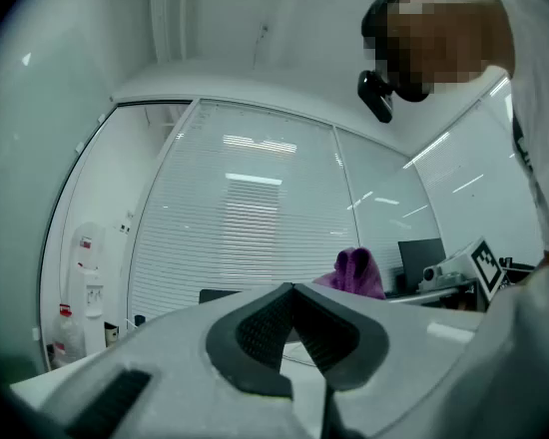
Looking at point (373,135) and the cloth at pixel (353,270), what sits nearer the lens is the cloth at pixel (353,270).
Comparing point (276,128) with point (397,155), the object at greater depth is point (397,155).
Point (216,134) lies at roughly 95 cm from the camera.
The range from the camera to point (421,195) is 125 cm.
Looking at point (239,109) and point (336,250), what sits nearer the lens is point (336,250).
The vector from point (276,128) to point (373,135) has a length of 124 cm.
